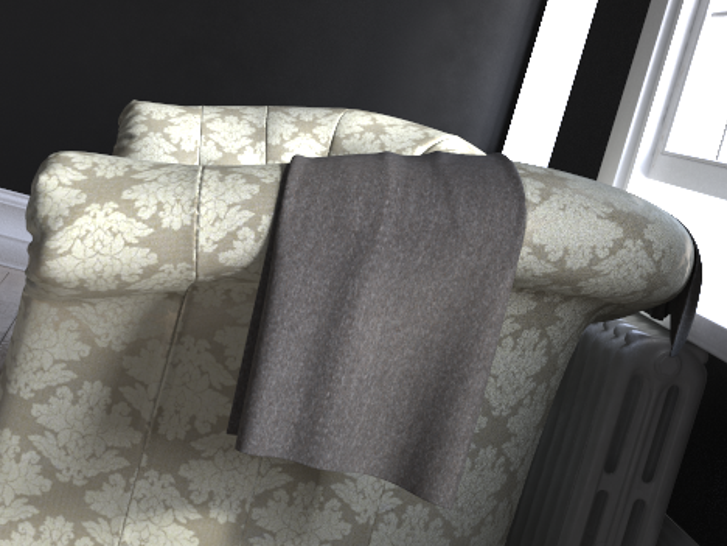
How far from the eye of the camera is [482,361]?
2229mm

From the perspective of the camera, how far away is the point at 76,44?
6.27 meters

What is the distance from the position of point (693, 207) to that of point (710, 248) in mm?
152

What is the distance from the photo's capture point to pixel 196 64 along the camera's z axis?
6351mm

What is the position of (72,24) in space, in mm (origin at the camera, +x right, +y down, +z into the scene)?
(-1283, -1107, 6255)

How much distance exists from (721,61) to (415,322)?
2178mm

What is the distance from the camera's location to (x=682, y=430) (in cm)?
329

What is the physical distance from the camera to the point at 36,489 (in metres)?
2.40

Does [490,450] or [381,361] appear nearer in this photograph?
[381,361]

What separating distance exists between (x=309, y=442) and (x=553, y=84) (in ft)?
14.9

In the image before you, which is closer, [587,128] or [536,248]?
[536,248]

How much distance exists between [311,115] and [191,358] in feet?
7.90

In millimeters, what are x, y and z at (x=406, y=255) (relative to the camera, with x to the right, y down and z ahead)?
(68, -27, 2194)

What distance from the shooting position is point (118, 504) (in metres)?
2.42

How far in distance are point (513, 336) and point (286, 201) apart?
0.57m

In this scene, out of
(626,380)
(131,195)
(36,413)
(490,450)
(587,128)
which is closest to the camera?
(131,195)

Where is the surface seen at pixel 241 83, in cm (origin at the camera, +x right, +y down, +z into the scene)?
(-55, -87, 639)

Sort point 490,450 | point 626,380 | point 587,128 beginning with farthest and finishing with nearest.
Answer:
point 587,128
point 626,380
point 490,450

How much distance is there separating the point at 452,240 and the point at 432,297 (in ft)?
0.32

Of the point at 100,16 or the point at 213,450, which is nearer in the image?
the point at 213,450

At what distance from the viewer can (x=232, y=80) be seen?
6381 mm

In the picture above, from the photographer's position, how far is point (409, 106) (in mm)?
6500

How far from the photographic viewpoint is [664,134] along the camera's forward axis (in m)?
4.27
